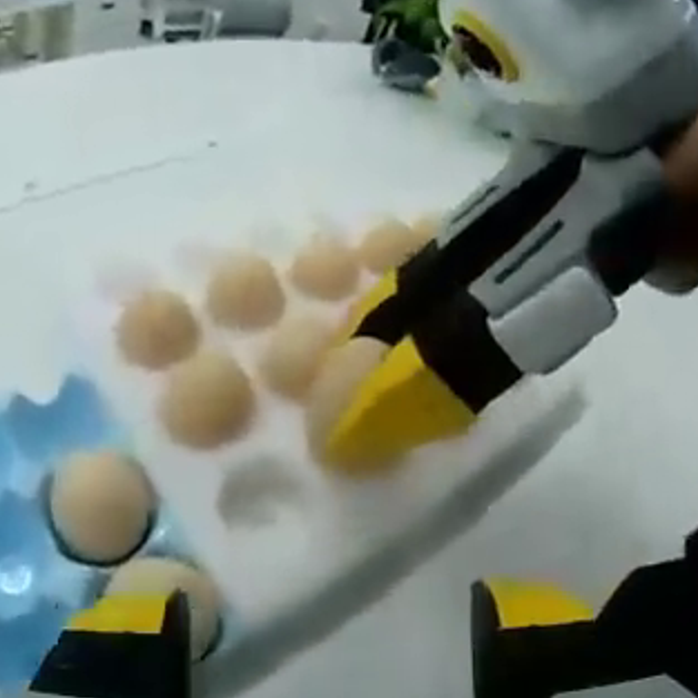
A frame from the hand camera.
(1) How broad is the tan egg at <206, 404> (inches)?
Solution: Maybe 1.7 inches.
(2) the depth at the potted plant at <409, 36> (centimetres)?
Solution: Maybe 73.6 centimetres.
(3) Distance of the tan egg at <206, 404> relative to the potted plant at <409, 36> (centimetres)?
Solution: I get 87.0 centimetres.
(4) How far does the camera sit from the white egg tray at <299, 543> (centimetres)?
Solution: 17.5 centimetres from the camera.
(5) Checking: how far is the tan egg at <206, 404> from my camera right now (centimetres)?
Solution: Approximately 19.6 centimetres.
